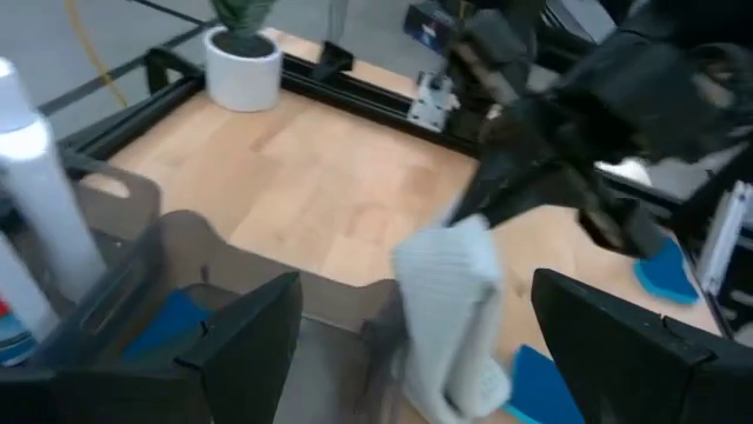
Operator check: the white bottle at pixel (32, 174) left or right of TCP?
left

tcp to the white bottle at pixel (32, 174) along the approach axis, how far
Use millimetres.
95 millimetres

